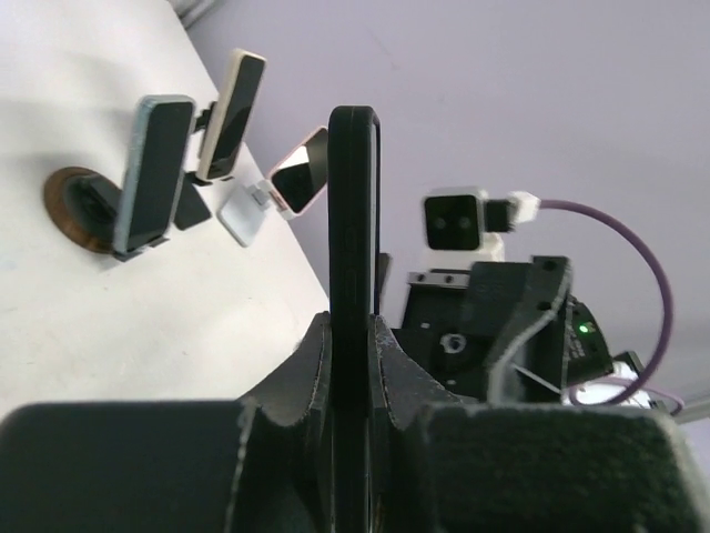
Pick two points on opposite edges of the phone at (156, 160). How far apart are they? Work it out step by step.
Physical span ≈ 14.8 cm
Edge pixels: (139, 248), (169, 96)
Span in the image = sqrt((169 - 139)^2 + (248 - 96)^2) = 155 px
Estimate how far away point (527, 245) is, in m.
0.79
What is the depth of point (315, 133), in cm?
66.4
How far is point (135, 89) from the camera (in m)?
0.57
